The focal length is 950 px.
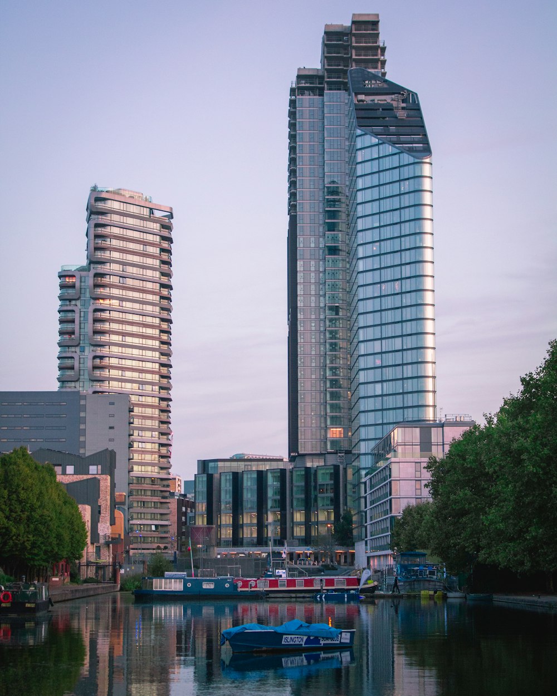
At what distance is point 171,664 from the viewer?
36.8 meters

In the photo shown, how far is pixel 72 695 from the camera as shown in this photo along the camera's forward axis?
27938 millimetres

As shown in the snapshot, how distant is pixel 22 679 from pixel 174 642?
641 inches

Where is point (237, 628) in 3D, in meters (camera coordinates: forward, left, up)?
(41.62, 1.82, -12.32)

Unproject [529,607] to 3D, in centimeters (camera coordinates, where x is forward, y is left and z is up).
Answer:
(7625, -2023, -2086)

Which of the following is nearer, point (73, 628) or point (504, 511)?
point (73, 628)

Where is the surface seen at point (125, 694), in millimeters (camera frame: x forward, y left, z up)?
(28438, 4604, -10385)

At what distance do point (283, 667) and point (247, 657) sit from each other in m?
4.03

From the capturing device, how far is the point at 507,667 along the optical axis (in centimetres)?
3378

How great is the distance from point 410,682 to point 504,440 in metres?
43.3

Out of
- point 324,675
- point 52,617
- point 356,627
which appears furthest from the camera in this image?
point 52,617

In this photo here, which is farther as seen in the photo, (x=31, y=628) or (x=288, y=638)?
(x=31, y=628)

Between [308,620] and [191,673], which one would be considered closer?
[191,673]

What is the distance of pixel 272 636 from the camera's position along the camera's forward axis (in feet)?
136

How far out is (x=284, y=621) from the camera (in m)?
61.4

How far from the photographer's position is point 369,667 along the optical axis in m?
35.0

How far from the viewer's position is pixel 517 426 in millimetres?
69875

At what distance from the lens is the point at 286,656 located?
4000 centimetres

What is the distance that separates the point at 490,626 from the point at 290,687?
2772 cm

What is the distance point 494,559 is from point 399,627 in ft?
84.4

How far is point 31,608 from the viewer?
65938 millimetres

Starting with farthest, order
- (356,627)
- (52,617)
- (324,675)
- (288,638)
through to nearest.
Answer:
(52,617)
(356,627)
(288,638)
(324,675)

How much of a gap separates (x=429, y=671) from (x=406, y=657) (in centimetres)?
510
